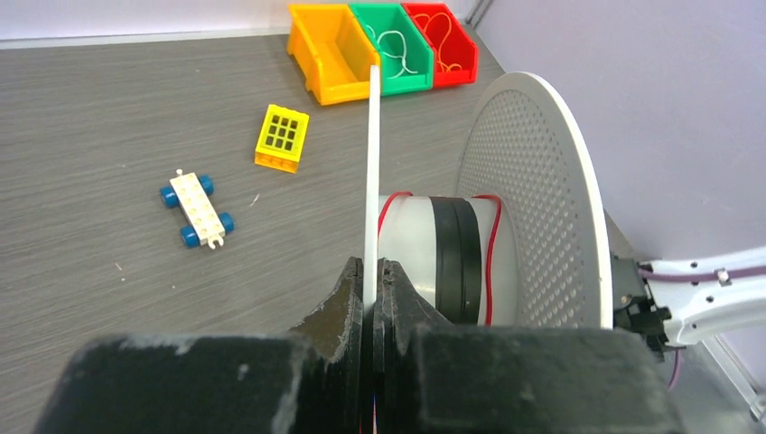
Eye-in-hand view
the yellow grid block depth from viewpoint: 61.5 cm.
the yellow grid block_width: 6.5 cm.
